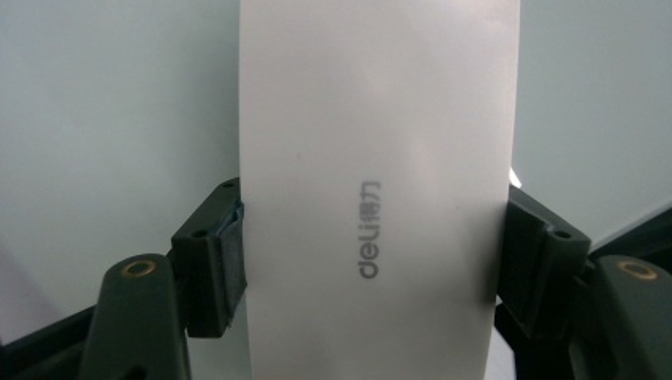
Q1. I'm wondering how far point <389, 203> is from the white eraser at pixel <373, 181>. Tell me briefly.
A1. Roughly 0.7 centimetres in a straight line.

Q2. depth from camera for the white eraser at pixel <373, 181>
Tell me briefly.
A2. 8.3 centimetres from the camera.

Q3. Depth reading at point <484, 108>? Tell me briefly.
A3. Roughly 8.1 centimetres.

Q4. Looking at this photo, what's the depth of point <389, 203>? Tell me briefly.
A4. 8.4 centimetres, roughly.

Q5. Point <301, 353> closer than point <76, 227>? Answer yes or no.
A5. Yes

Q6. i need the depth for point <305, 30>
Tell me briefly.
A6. Somewhere near 8.0 centimetres.

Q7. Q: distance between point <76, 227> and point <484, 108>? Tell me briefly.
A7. Straight line: 13.5 centimetres.

